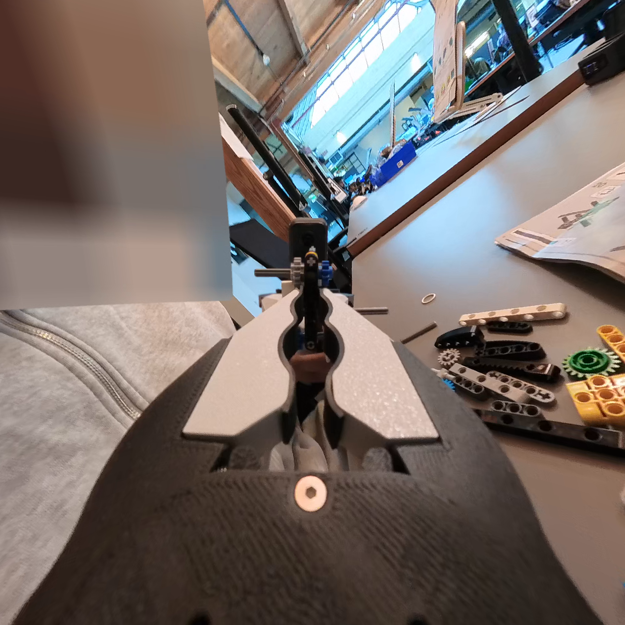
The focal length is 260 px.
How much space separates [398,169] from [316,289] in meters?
2.008

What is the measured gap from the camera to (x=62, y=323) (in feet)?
0.609

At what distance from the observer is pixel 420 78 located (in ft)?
15.629

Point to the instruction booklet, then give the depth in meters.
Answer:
(571,233), 0.216 meters

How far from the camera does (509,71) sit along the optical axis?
3148 millimetres

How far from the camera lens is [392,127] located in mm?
2052

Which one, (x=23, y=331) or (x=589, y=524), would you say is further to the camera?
(x=23, y=331)

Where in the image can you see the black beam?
[554, 430]

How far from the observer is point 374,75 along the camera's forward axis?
195.53 inches

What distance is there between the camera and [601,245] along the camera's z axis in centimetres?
17.1

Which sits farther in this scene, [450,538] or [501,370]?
[501,370]

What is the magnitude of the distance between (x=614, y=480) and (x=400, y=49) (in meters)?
6.804

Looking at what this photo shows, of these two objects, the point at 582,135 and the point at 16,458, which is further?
the point at 582,135

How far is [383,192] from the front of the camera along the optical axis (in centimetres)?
137.3

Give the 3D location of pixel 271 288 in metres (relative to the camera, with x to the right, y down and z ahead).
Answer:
(-0.676, -0.401, 4.340)

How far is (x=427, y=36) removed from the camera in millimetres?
4472

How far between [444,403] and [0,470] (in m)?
0.199

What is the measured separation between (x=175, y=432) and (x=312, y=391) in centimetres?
24.9

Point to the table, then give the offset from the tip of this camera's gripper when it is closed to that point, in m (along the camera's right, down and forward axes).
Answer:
(456, 236), offset (0.215, -0.098, 0.237)

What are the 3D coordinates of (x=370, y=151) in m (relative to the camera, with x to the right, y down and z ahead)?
(1.067, -2.979, 4.843)
